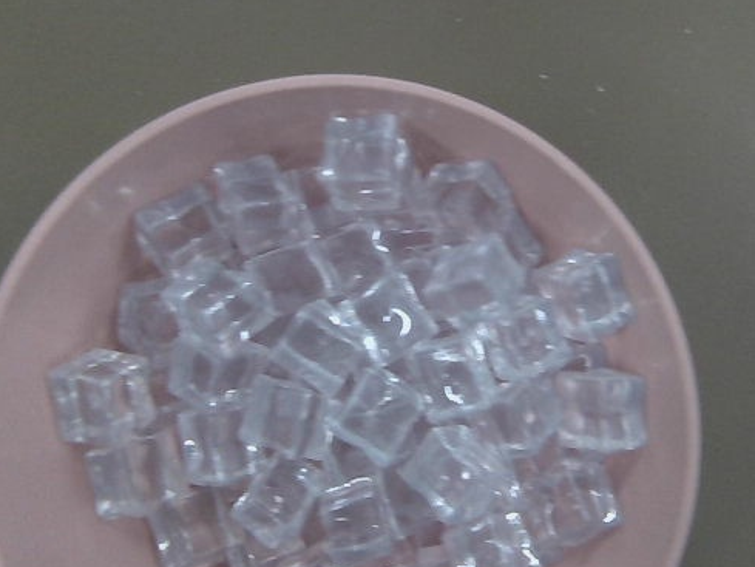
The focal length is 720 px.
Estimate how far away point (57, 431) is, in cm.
21.9
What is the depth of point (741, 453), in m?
0.315
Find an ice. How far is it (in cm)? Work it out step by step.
Pixel: (102, 399)
Opposite edges: (94, 349), (109, 442)
Size in the image = √((109 − 94)² + (442 − 349)²) = 94 px
True size ≈ 2.9 cm
Distance = focal length × true size / size in the image = 720 × 2.9 / 94 = 22.2 cm
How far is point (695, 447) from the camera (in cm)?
21.1
